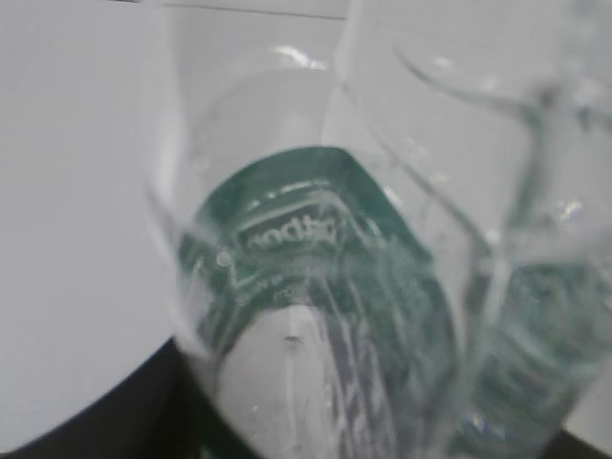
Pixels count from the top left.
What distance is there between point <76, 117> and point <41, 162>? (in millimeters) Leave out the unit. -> 35
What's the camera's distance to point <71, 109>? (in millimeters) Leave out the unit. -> 282
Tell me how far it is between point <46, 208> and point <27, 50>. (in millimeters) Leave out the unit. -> 120
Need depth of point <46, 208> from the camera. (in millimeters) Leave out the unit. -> 249
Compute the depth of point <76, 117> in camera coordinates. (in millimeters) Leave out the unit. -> 280
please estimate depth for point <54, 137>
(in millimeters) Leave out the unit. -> 271
